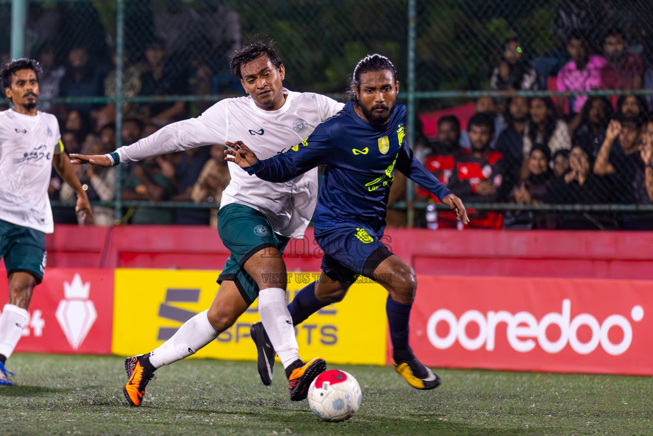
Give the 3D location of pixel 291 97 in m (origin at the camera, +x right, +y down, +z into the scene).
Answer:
(-0.20, -0.68, 8.45)

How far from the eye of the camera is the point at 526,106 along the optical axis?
42.9 ft

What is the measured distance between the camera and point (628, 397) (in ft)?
30.8

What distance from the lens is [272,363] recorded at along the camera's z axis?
886cm

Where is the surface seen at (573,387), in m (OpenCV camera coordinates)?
(1.72, 1.18, 10.34)

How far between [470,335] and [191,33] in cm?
477

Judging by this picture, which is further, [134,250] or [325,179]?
[134,250]

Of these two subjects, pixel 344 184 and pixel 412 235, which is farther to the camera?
pixel 412 235

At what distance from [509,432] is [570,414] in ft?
4.04

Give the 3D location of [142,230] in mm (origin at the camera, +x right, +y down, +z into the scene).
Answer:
(-1745, 123, 14055)

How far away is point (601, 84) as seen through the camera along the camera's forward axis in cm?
1280

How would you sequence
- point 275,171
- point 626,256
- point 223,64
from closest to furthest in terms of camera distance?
1. point 275,171
2. point 626,256
3. point 223,64

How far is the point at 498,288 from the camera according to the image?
12281 mm

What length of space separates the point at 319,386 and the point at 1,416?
162 centimetres

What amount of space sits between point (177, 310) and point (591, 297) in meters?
3.69

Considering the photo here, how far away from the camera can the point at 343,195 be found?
8.19 metres

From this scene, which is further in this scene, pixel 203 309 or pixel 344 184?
pixel 203 309

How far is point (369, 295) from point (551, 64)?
2.59 metres

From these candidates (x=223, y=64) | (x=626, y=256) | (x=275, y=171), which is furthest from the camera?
(x=223, y=64)

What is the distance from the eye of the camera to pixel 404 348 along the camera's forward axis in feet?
26.7

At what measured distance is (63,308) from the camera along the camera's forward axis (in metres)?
13.6

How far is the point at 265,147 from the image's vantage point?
326 inches

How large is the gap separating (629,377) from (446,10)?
4084 millimetres
